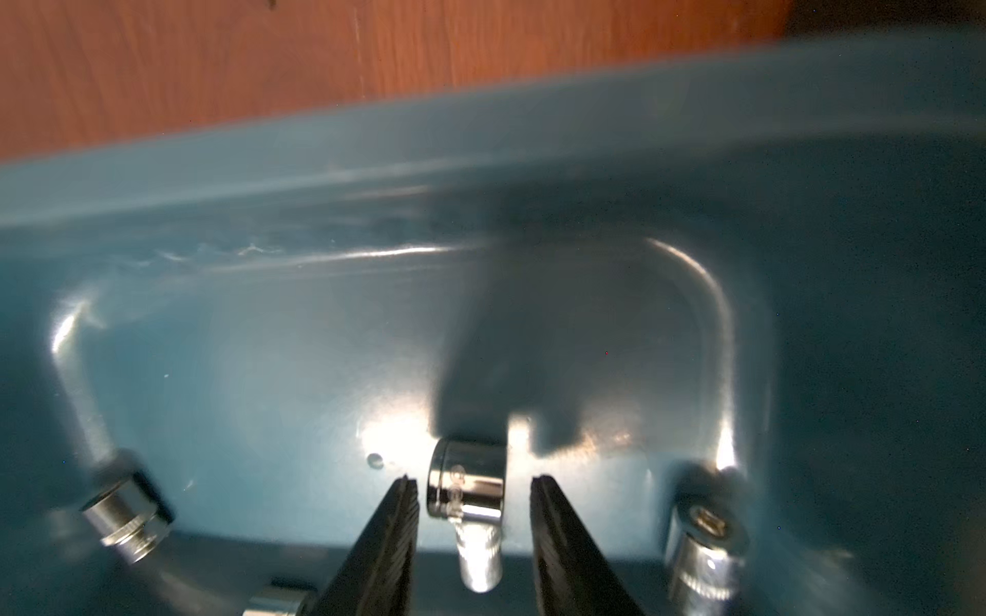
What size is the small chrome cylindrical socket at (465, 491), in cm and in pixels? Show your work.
Actual span ≈ 4.5 cm
Edges: (462, 579), (467, 442)
Apparent span = √((467 − 462)² + (579 − 442)²) = 137 px
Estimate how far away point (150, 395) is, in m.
0.119
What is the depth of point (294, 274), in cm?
10.1
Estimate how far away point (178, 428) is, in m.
0.121
